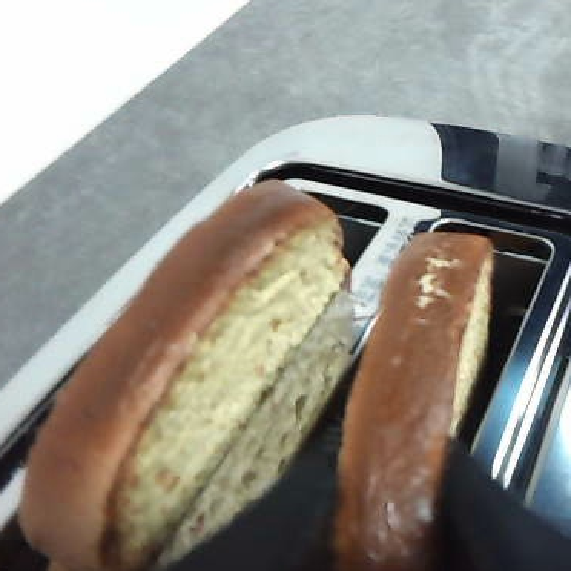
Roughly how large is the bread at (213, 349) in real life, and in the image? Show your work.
Real size ≈ 9.7 cm
Endpoints: (34, 546), (335, 217)
Size in pixels = √((335 - 34)² + (546 - 217)²) = 446 px
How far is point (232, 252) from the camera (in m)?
0.148
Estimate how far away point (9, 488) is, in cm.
16.2
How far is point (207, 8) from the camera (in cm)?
73.1
